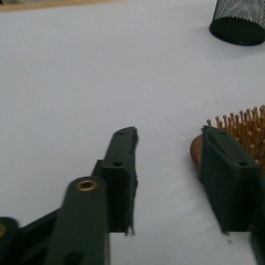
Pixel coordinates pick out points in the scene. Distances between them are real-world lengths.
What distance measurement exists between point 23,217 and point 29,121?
9.1cm

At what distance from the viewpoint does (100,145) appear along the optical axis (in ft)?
0.642

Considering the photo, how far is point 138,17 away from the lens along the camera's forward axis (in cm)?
37.7

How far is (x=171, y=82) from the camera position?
10.14 inches

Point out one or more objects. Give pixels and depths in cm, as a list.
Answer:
- cup (243, 19): 30.0 cm

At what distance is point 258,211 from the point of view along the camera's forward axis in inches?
2.65

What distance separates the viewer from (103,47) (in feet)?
1.000

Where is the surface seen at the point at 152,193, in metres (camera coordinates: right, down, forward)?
(0.014, 0.043, 0.166)

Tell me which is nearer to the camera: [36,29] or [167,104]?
[167,104]

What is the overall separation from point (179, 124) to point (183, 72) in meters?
0.086

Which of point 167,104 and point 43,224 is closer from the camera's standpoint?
point 43,224

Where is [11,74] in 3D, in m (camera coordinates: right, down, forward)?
(-0.128, -0.062, 0.260)

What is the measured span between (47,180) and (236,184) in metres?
0.137

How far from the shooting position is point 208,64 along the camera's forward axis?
28.6 centimetres

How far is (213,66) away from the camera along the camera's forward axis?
0.282 m

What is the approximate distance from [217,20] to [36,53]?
0.244 metres

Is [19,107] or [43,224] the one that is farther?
[19,107]

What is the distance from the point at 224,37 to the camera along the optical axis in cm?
32.4
